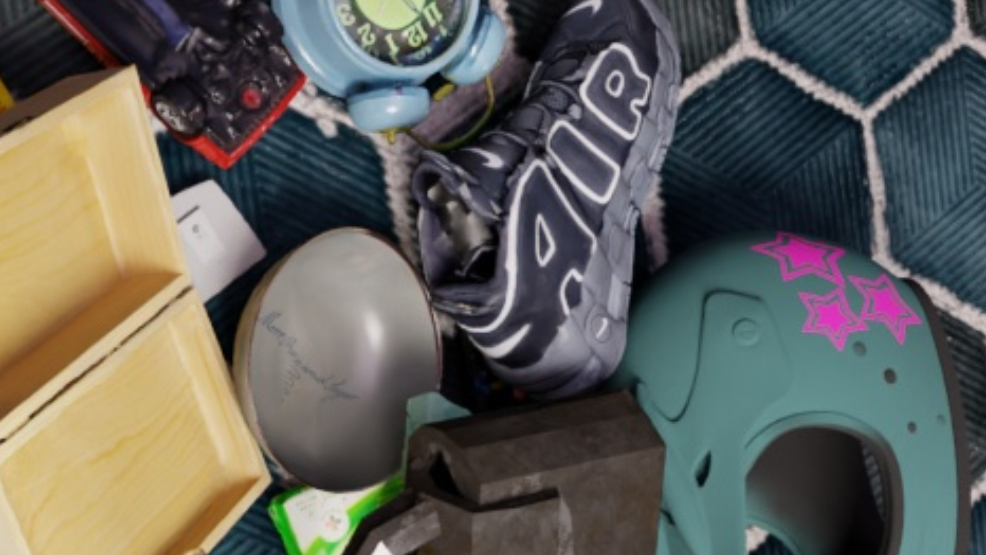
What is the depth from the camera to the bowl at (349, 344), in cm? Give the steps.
Edge pixels: (336, 227), (336, 493)
True size parallel to the image plane ≈ 15.0 cm
Size in the image = 493 − 227 = 266 px
Focal length ≈ 1940 px
Depth = focal length × true size / size in the image = 1940 × 15.0 / 266 = 109.4 cm
